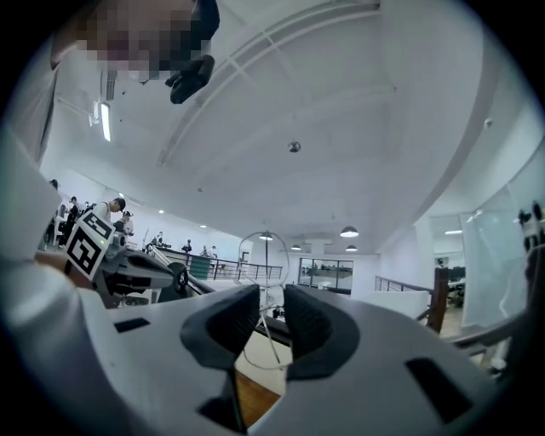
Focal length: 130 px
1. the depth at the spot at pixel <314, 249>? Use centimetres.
630.3 centimetres.
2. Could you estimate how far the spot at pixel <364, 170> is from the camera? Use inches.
105.0 inches.
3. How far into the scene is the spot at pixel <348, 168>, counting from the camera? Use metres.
2.738 metres.
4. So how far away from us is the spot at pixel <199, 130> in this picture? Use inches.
88.5 inches.
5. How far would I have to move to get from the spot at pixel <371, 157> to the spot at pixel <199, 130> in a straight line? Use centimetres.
383.3 centimetres.
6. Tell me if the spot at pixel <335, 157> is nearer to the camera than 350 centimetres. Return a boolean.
True
